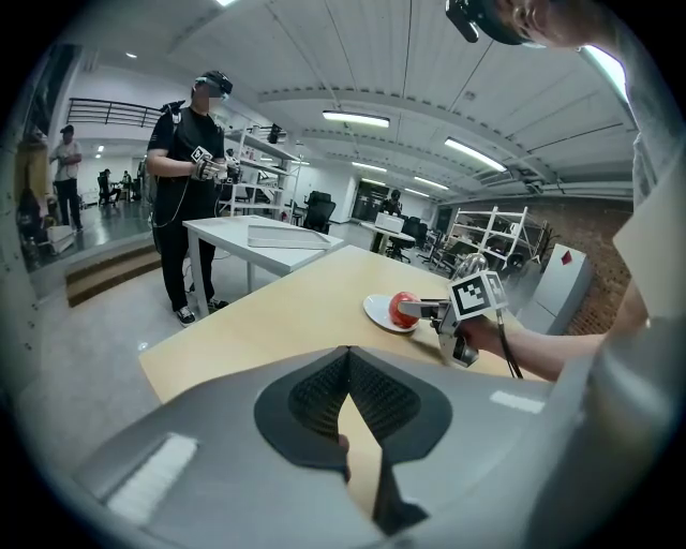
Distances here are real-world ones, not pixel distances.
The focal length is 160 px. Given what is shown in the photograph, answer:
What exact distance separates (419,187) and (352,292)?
572.4cm

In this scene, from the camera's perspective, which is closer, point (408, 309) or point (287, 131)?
point (408, 309)

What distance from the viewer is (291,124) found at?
10.211 ft

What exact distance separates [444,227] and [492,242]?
1867 mm

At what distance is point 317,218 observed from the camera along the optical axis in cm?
269.9

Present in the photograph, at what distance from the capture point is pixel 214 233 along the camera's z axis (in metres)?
0.622

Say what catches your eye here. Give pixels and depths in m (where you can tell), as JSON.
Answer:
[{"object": "apple", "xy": [399, 317], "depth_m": 0.349}, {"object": "plate", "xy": [375, 314], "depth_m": 0.382}, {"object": "person", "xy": [189, 161]}]

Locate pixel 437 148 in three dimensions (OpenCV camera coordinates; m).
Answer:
(2.091, -2.750, 2.855)

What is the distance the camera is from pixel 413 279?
70.2cm

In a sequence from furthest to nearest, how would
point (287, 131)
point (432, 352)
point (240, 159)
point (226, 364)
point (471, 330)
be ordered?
point (287, 131) > point (240, 159) > point (432, 352) > point (471, 330) > point (226, 364)

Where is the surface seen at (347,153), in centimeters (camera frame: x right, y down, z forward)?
(8.2, -395.4, 482.2)

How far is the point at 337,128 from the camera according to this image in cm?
322.4

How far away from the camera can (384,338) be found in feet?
1.062

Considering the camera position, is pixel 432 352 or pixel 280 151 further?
pixel 280 151

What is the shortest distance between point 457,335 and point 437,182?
5.966 m

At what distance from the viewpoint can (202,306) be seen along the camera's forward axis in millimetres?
890

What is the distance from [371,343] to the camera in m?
0.303

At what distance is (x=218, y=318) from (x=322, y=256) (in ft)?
1.718
